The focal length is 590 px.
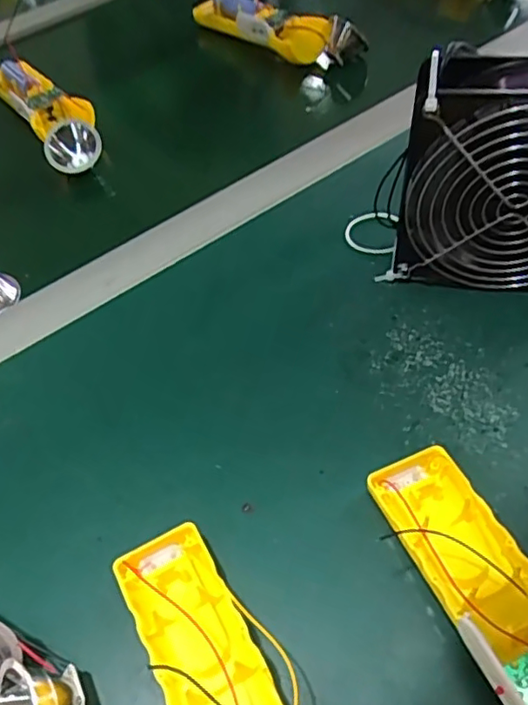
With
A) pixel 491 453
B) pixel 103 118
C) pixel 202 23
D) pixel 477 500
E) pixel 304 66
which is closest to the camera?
pixel 477 500

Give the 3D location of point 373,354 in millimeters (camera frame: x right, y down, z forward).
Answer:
(66, 2, 358)

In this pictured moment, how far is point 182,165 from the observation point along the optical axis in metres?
1.17

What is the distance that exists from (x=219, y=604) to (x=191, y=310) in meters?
0.19

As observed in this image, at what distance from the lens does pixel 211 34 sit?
2.159 ft

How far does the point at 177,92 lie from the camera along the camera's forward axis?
41.59 inches

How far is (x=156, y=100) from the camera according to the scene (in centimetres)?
108.8

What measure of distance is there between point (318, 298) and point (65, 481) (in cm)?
18.9

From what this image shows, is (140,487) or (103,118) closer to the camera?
(140,487)

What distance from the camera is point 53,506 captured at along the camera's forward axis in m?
0.32

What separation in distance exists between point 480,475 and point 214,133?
2.988 feet

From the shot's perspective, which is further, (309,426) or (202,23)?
(202,23)

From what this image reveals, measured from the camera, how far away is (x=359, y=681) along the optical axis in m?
0.25

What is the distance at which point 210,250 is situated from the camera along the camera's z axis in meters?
0.42

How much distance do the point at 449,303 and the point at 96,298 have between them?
23.4cm

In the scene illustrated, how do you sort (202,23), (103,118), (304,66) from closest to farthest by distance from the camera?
(304,66), (202,23), (103,118)

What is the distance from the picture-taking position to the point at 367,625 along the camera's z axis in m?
0.26

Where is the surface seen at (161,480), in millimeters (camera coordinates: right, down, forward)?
(-56, 70, 319)

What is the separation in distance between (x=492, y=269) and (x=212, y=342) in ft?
0.58

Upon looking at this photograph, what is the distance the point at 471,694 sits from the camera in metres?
0.24

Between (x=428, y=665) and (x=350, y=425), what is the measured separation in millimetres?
127

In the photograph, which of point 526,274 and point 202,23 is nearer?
point 526,274

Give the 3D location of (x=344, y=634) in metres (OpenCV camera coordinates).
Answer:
(0.036, 0.129, 0.260)
